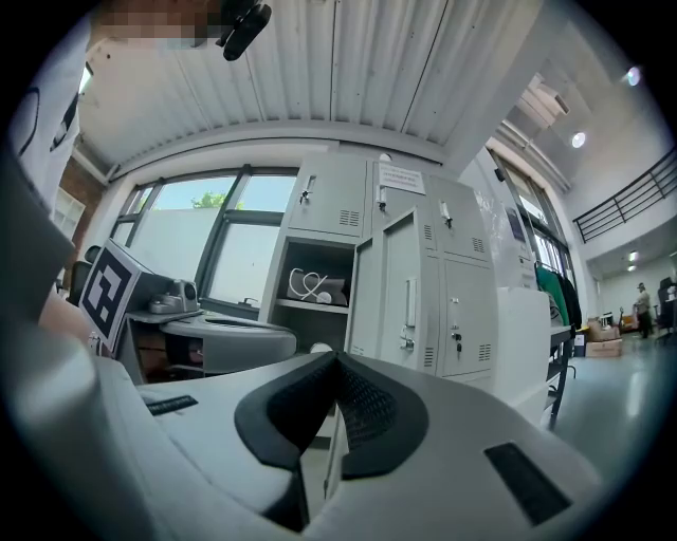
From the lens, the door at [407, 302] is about 11.0 in away.
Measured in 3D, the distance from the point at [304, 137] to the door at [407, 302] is 68.5 in.
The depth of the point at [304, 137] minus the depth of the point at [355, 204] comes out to 27.6 in.
